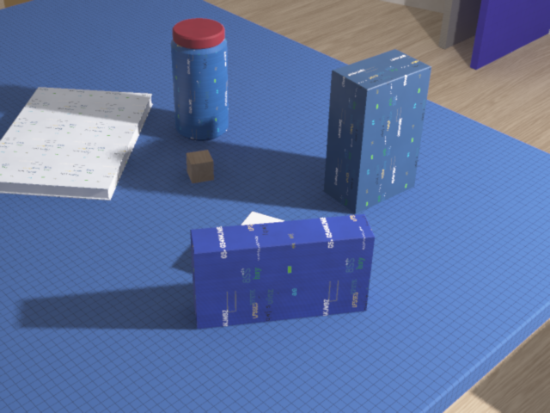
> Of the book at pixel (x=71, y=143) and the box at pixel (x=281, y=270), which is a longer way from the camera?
The book is farther.
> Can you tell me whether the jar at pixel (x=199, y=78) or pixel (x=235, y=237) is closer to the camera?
Should be pixel (x=235, y=237).
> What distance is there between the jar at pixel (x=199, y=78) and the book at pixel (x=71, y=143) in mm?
182mm or so.
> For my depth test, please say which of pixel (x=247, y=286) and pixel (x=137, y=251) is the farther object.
That's pixel (x=137, y=251).
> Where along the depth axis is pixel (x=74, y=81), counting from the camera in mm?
Looks like 1196mm.
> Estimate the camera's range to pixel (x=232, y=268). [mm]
742mm or so.
